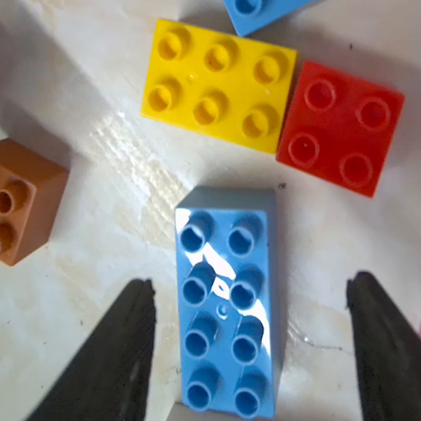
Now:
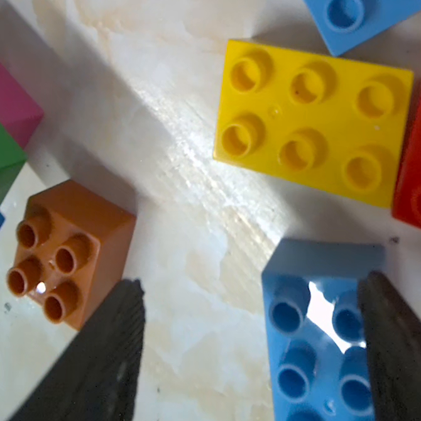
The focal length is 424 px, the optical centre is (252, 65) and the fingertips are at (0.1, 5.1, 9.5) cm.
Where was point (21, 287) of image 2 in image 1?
out of view
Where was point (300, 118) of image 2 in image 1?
[210, 82]
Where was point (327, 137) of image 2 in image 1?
[229, 98]
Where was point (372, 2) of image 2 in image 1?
out of view
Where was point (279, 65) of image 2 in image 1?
[197, 40]
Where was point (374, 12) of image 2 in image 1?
[269, 4]
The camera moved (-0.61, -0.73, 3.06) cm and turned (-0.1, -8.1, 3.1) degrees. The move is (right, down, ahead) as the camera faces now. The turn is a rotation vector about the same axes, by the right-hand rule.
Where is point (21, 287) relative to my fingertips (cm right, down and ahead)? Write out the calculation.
Match in image 1: out of view, so can't triangulate
Depth by eye ≈ 14.5 cm
Right of the camera ≈ -7.9 cm
Down from the camera ≈ 7.1 cm
Offset = (right, down, depth) - fingertips = (-7.9, 7.1, 14.5) - (0.1, 5.1, 9.5) = (-8.0, 2.0, 5.0) cm
Between the fingers? no
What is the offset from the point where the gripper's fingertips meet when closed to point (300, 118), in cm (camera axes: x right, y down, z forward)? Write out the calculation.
Match in image 1: (210, 82)
Lens distortion: small
With the camera's turn undone = (210, 82) rotated by (0.1, 8.1, -3.1) degrees = (271, 82)
Parallax in y = 82 - 118 = -36 px
Pixels from centre = 82 - 65 = 17 px
Depth = (focal length × move down - pixels from centre × move ahead) / parallax = (424 × (-0.73) - 17 × 3.06) / (-36) = (-309.52 - 52.02) / (-36) = -361.54 / (-36) = 10.0 cm
Right of the camera = (x - centre x) × depth / focal length = (300 - 252) × 10.0 / 424 = 1.1 cm
Down from the camera = (y - centre y) × depth / focal length = (118 - 65) × 10.0 / 424 = 1.2 cm
Offset = (right, down, depth) - fingertips = (1.1, 1.2, 10.0) - (0.1, 5.1, 9.5) = (1.0, -3.9, 0.5) cm
Between the fingers? no
